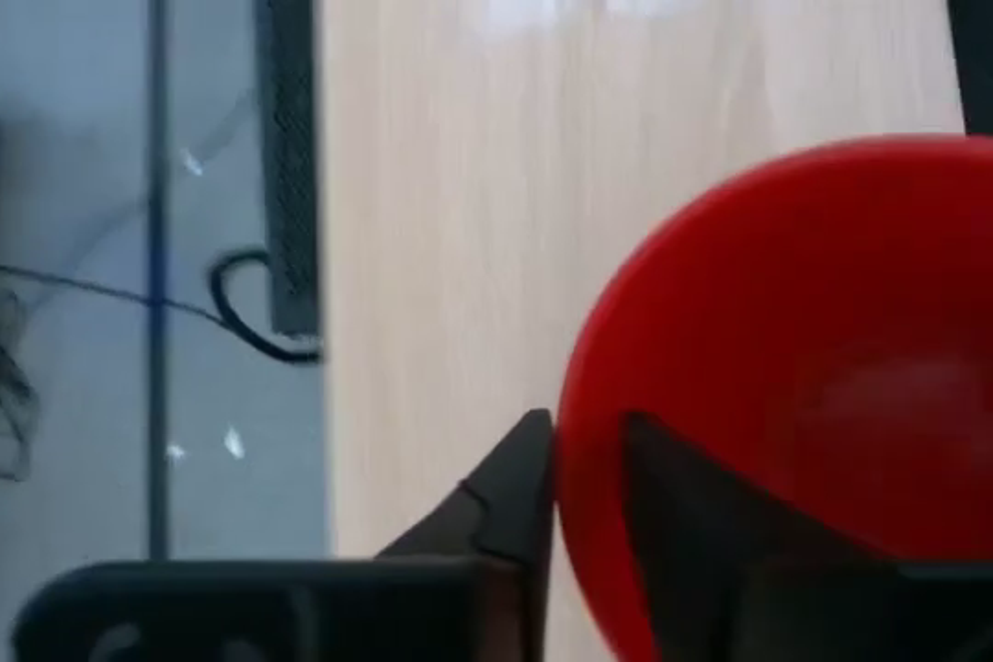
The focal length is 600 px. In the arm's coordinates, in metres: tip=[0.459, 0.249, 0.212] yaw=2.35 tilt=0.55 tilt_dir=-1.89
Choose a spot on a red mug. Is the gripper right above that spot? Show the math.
Red mug: at (861, 385)
Going straight down, the gripper lands at: (589, 440)
Gap right in the image: about 0.054 m
Gap up in the image: about 0.011 m
Image right, in the arm's axes = (cos(yaw), sin(yaw)) = (cos(2.35), sin(2.35)) = (-0.703, 0.711)
Image up, in the arm's axes = (-sin(yaw), cos(yaw)) = (-0.711, -0.703)
Move = gap right * image right + gap up * image up = 0.054 * (-0.703, 0.711) + 0.011 * (-0.711, -0.703) = (-0.046, 0.031) m
Target = tip + move = (0.459, 0.249) + (-0.046, 0.031) = (0.413, 0.280) m
Length of the move = sqrt((-0.046)^2 + 0.031^2) = 0.055 m
Lined up (within 0.02 m)? 0.055 >= 0.02, so no
